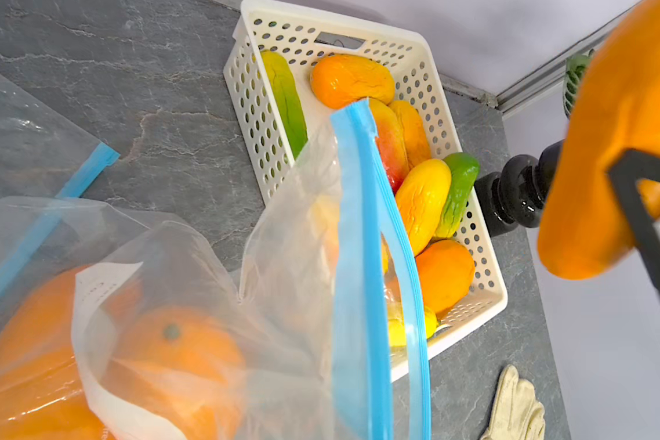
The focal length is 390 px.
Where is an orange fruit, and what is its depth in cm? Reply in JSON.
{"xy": [347, 78], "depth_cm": 43.9}
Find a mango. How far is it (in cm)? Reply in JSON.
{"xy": [405, 111], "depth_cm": 49.2}
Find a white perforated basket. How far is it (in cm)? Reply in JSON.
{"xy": [304, 34], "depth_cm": 39.4}
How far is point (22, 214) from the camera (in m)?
0.275
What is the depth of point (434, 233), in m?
0.477
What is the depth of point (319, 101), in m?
0.455
